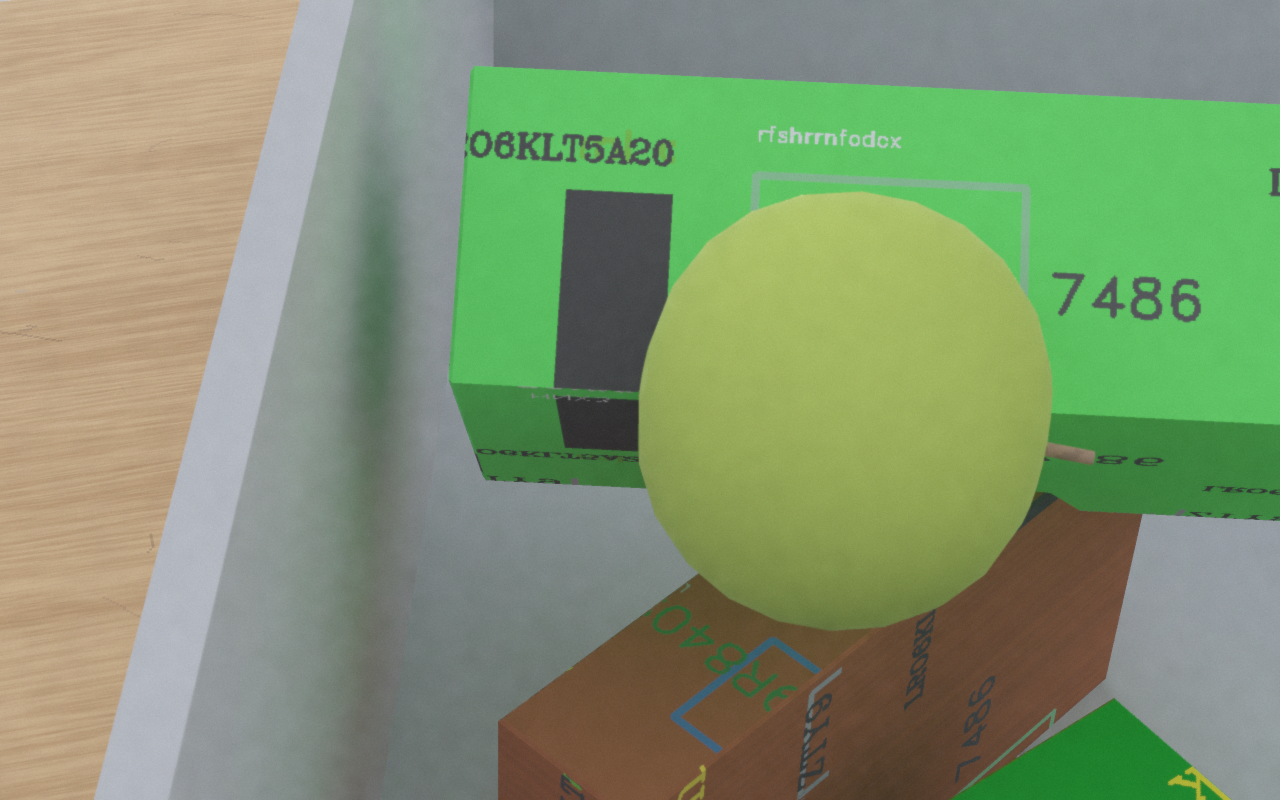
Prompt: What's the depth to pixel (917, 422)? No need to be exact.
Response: Approximately 439 mm

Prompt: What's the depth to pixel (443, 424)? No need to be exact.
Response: Approximately 737 mm

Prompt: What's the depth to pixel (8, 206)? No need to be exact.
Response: Approximately 806 mm

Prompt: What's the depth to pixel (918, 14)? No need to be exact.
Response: Approximately 830 mm

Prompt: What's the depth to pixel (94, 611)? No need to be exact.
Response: Approximately 686 mm

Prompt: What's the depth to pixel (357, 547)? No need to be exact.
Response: Approximately 563 mm

